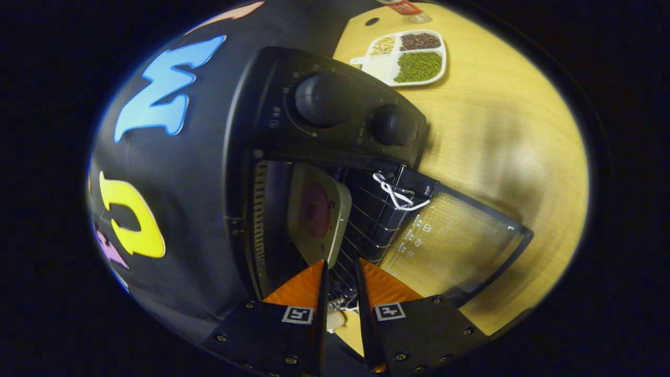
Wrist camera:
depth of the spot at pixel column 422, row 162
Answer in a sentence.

The depth is 7.1 inches.

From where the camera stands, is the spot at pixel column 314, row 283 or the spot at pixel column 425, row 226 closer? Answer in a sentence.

The spot at pixel column 314, row 283 sits closer.

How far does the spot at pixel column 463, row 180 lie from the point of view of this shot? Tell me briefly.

5.4 inches or so.

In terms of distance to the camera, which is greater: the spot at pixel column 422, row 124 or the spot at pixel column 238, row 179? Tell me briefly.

Looks like the spot at pixel column 422, row 124.

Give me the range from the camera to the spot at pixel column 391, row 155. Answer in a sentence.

The camera is 5.4 inches from the spot at pixel column 391, row 155.

